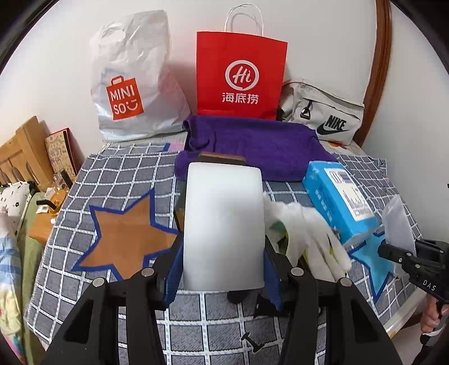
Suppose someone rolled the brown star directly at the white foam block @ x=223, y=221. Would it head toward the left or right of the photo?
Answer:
right
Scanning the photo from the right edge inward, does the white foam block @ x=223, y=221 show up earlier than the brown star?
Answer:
yes
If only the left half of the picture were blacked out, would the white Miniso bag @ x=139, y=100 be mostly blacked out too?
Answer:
yes
